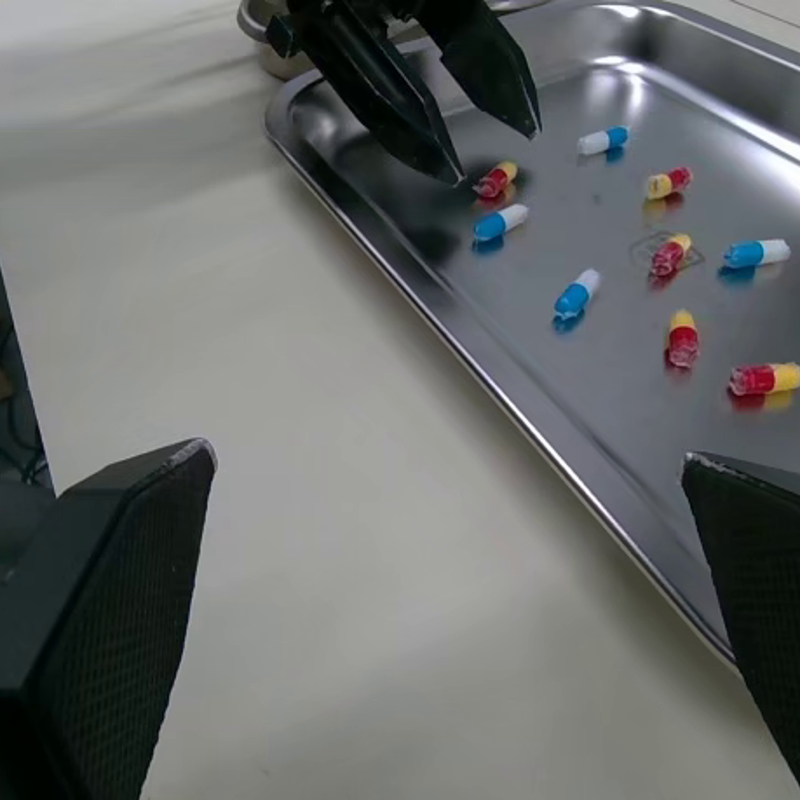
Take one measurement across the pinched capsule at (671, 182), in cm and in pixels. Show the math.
Actual span ≈ 1.7 cm
Endpoints: (647, 189), (691, 177)
Apparent span = √((691 - 647)² + (189 - 177)²) = 46 px
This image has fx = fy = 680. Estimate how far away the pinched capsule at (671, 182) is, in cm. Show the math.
Depth = focal length × actual span / apparent span = 680 × 1.7 / 46 = 25.1 cm
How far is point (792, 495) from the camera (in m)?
0.08
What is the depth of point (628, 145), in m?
0.28
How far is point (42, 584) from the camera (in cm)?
6.2
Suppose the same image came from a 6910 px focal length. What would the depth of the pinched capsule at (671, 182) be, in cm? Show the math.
Depth = focal length × actual span / apparent span = 6910 × 1.7 / 46 = 255.4 cm
